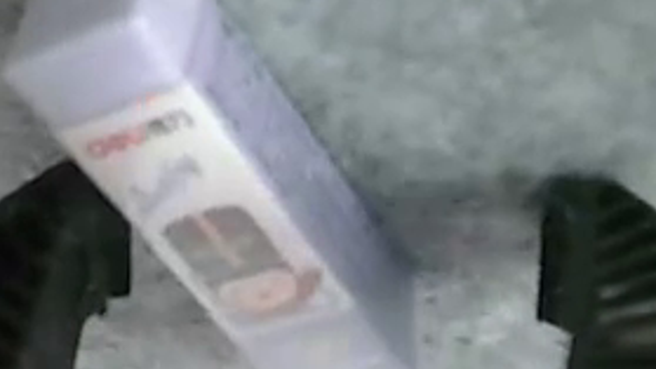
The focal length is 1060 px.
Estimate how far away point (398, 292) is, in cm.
12.8
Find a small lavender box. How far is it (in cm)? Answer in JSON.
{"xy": [205, 168], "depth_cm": 11.1}
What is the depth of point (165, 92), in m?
0.105
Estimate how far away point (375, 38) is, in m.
0.109
